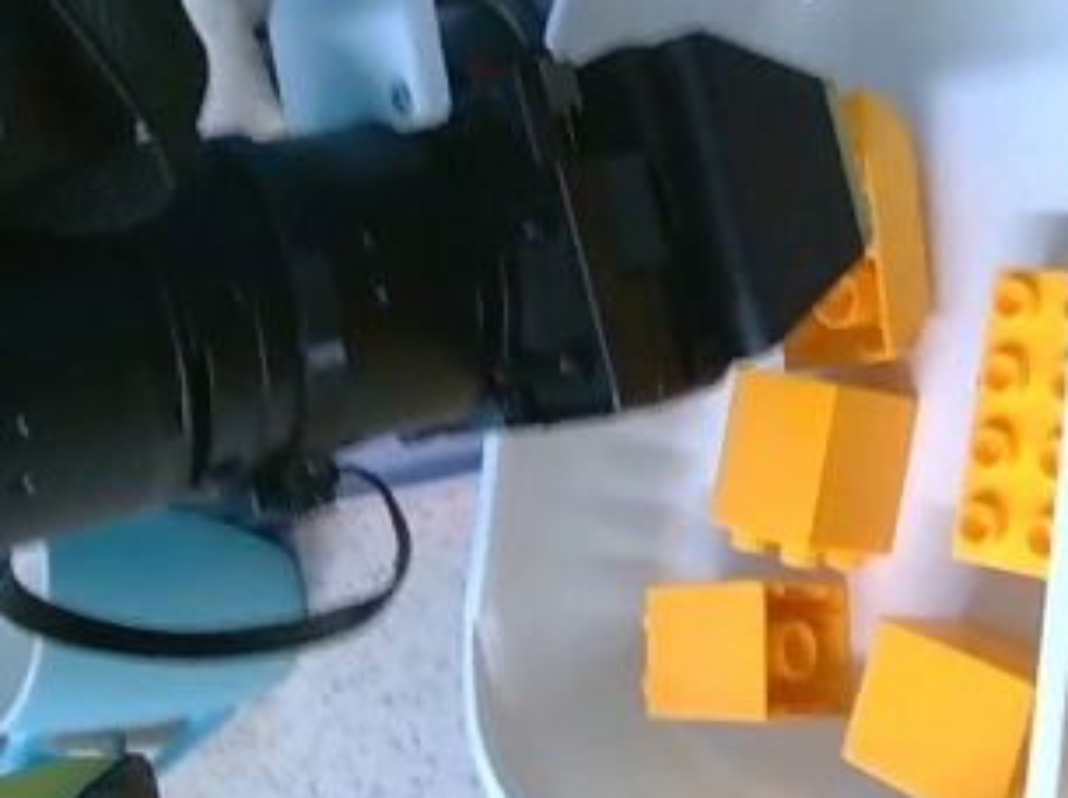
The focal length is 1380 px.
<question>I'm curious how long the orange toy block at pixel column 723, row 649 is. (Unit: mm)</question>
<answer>48 mm</answer>
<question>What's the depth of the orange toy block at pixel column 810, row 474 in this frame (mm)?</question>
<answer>312 mm</answer>
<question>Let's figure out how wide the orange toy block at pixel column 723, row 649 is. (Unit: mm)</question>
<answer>31 mm</answer>
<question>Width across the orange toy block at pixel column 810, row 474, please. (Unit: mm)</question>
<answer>42 mm</answer>
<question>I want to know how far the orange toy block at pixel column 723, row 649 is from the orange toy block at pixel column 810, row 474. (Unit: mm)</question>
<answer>48 mm</answer>
